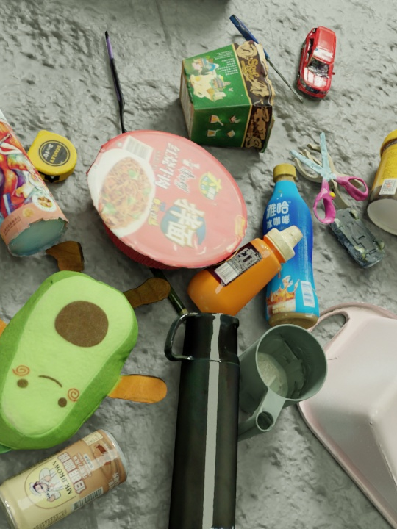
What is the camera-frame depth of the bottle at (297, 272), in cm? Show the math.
Opposite edges: (286, 162), (293, 324)
Physical size parallel to the image plane ≈ 20.5 cm
Size in the image = √((293 - 286)² + (324 - 162)²) = 162 px
Focal length ≈ 670 px
Depth = focal length · physical size / size in the image = 670 · 20.5 / 162 = 84.8 cm
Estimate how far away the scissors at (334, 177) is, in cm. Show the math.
Opposite edges: (291, 150), (333, 222)
Physical size parallel to the image plane ≈ 11.3 cm
Size in the image = √((333 - 291)² + (222 - 150)²) = 83 px
Depth = focal length · physical size / size in the image = 670 · 11.3 / 83 = 91.2 cm
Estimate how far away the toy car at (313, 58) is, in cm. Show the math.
Opposite edges: (323, 26), (311, 96)
Physical size parallel to the image plane ≈ 10.7 cm
Size in the image = √((323 - 311)² + (96 - 26)²) = 71 px
Depth = focal length · physical size / size in the image = 670 · 10.7 / 71 = 101.0 cm
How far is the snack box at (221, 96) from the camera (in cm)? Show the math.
Opposite edges: (246, 40), (246, 148)
Physical size parallel to the image plane ≈ 14.1 cm
Size in the image = 148 - 40 = 108 px
Depth = focal length · physical size / size in the image = 670 · 14.1 / 108 = 87.5 cm
